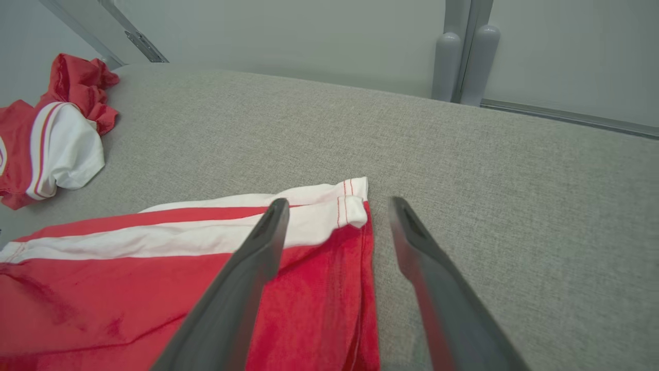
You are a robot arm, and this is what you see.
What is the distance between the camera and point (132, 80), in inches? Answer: 14.9
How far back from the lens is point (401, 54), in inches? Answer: 18.9
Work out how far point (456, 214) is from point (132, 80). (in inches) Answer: 18.8
